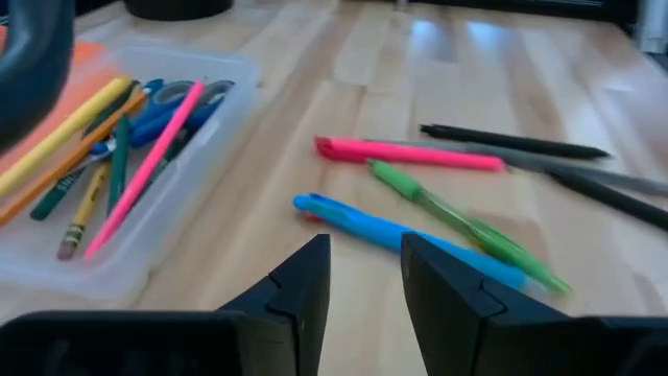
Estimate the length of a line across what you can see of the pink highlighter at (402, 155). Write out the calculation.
Real span ~ 13.8 cm
Opposite edges: (316, 146), (503, 167)
Apparent span = sqrt((503 - 316)**2 + (167 - 146)**2) = 188 px
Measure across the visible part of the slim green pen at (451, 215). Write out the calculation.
Real span ~ 13.8 cm
Opposite edges: (370, 165), (570, 290)
Apparent span = sqrt((570 - 370)**2 + (290 - 165)**2) = 236 px
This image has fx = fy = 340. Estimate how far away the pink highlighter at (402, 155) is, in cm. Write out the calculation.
Distance from the camera = focal length * real span / apparent span = 340 * 13.8 / 188 = 25.0 cm
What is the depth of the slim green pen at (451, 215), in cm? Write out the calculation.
Distance from the camera = focal length * real span / apparent span = 340 * 13.8 / 236 = 19.9 cm
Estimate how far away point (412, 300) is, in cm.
9.2
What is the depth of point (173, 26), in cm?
43.1
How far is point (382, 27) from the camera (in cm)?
45.4
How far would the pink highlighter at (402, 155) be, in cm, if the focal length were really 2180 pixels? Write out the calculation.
Distance from the camera = focal length * real span / apparent span = 2180 * 13.8 / 188 = 160.0 cm
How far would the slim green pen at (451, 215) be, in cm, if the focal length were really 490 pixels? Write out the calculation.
Distance from the camera = focal length * real span / apparent span = 490 * 13.8 / 236 = 28.7 cm
